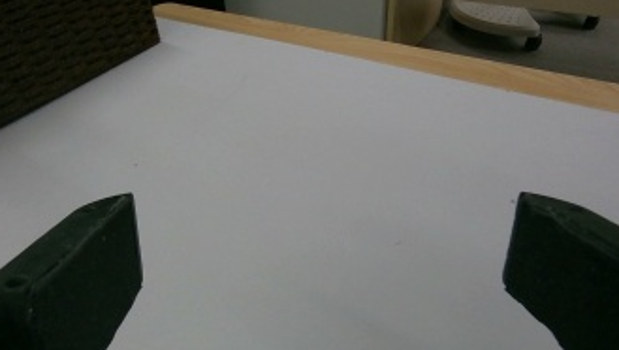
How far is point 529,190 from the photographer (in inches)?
11.58

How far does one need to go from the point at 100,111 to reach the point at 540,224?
428 mm

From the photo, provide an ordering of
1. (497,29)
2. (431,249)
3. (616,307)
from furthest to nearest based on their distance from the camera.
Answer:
(497,29) → (431,249) → (616,307)

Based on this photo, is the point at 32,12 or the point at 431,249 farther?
the point at 32,12

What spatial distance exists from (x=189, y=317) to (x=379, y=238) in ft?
0.420

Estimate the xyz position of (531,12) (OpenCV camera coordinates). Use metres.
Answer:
(0.996, -0.732, 1.908)

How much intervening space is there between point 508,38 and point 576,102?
1.584m

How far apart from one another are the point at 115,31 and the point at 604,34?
1945mm

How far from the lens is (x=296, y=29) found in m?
0.581

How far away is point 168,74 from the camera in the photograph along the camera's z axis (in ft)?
1.529

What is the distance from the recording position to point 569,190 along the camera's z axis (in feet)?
0.959

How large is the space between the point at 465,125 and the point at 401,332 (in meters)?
0.204

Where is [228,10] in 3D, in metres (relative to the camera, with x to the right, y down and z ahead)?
(-0.354, -0.717, 1.774)

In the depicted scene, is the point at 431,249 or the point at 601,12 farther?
the point at 601,12

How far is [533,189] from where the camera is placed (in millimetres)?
295

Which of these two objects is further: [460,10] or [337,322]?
[460,10]

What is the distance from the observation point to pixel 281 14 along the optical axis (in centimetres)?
166.8

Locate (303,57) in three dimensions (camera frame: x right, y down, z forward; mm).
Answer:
(-7, -135, 475)

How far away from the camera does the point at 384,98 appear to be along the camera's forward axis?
39.6cm

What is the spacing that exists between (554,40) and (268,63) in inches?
66.56

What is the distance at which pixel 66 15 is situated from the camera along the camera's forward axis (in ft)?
1.386

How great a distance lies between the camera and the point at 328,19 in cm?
158.7

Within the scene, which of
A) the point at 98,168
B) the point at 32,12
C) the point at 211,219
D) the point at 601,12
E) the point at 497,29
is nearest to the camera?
the point at 211,219
